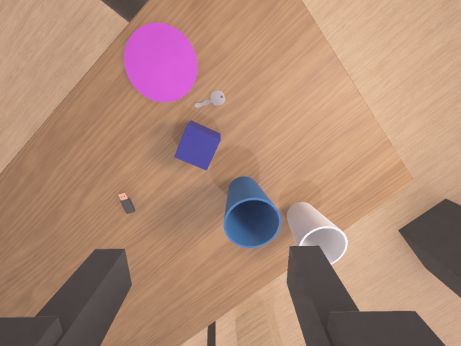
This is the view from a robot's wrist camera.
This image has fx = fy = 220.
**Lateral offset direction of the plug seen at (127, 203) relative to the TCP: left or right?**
left

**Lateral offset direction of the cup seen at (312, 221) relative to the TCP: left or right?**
right

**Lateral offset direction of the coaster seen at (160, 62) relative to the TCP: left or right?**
left

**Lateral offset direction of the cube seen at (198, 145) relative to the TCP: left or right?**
left

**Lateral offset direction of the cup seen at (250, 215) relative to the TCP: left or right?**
right

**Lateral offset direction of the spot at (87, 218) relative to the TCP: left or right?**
left

